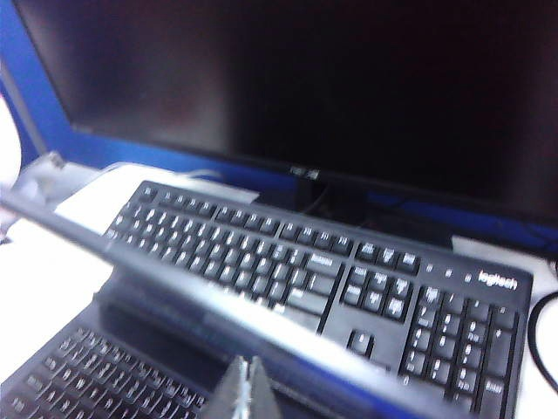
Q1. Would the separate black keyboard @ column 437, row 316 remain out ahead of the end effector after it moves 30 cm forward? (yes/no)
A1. no

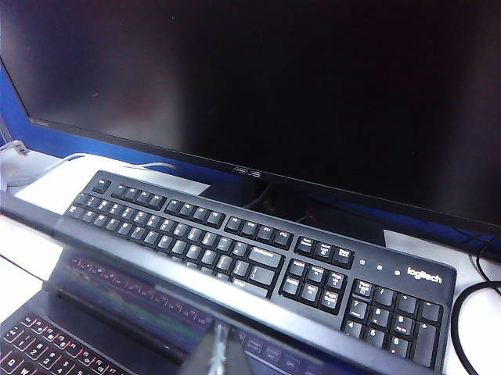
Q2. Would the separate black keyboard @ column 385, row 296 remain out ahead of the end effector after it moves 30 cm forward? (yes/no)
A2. no

